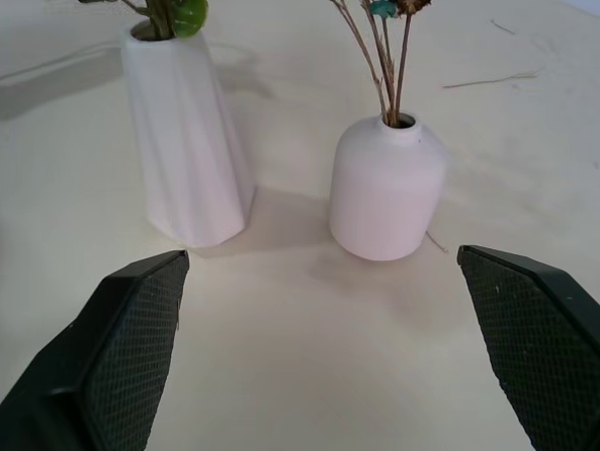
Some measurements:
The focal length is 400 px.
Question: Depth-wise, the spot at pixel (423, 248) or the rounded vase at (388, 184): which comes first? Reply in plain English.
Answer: The closer one is the rounded vase at (388, 184).

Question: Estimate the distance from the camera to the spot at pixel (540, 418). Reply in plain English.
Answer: About 7.0 centimeters from the camera.

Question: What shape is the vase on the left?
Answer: Tall, with angled, faceted sides

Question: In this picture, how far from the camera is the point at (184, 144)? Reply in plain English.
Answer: Around 21.9 centimeters.

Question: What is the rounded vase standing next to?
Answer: A taller white vase

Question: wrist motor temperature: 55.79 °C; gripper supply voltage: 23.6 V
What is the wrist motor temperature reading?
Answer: The wrist motor temperature is 55.79 °C.

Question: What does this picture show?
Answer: Two white vases holding plant stems stand on a pale surface, with the dark gripper fingers at the bottom corners.

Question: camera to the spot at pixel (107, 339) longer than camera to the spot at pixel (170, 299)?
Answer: no

